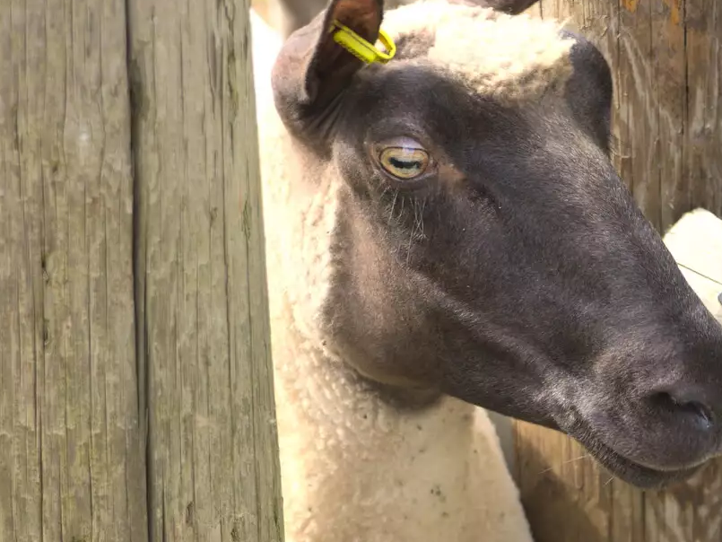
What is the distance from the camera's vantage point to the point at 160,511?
6.01 feet

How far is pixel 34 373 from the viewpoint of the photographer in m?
1.73

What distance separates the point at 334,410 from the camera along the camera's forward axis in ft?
8.59

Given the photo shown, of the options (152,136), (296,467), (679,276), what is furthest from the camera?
(296,467)

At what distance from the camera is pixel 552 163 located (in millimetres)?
2247

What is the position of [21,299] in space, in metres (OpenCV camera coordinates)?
(-0.37, 0.03, 1.70)

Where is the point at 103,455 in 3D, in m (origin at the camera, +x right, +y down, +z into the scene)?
(-0.29, 0.21, 1.78)

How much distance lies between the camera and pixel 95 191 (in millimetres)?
1683

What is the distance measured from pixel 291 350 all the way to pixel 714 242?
76 cm

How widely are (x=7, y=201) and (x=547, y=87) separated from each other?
0.96 m

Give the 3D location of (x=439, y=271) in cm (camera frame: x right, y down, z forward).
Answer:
(12, 0, 232)

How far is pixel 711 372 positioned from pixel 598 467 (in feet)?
2.31

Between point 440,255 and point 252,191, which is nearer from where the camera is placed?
point 252,191

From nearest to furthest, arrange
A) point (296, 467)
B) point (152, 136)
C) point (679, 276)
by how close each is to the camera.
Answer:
point (152, 136)
point (679, 276)
point (296, 467)

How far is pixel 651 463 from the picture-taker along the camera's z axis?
7.26 feet

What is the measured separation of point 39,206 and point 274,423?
1.48ft

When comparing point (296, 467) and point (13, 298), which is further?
point (296, 467)

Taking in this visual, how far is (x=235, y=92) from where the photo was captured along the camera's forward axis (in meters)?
1.77

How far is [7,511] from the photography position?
69.8 inches

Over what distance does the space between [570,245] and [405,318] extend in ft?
1.03

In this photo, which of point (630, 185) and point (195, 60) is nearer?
point (195, 60)

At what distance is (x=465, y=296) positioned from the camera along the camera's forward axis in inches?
91.0

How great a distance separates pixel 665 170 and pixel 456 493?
0.69 meters
